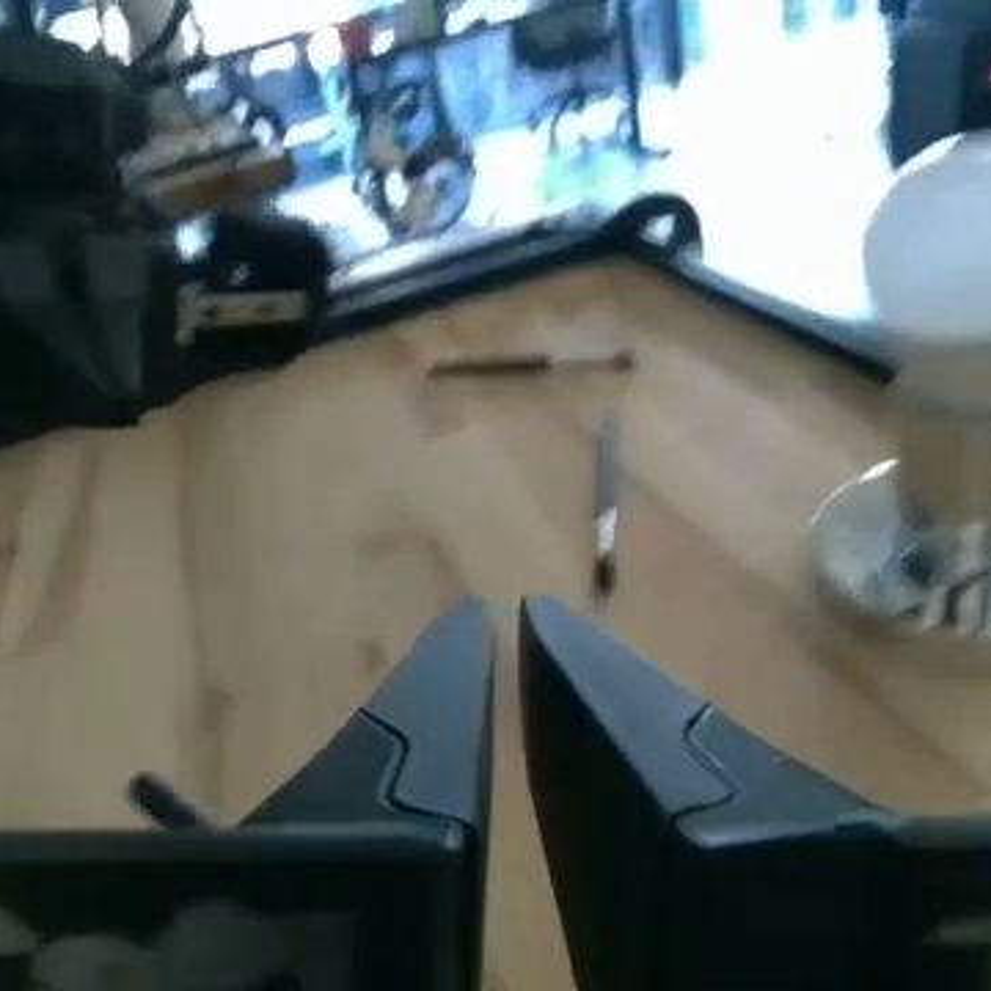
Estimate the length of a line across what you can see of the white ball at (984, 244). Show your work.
True size ≈ 5.7 cm
Endpoints: (984, 133), (984, 339)
Size in pixels = 339 - 133 = 206 px
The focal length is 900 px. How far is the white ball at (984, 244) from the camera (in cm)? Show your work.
Distance from the camera = focal length × true size / size in pixels = 900 × 5.7 / 206 = 24.9 cm
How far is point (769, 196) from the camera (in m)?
3.25
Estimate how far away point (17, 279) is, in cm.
25.5
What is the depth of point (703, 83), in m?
4.38
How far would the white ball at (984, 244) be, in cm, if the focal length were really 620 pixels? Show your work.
Distance from the camera = focal length × true size / size in pixels = 620 × 5.7 / 206 = 17.2 cm
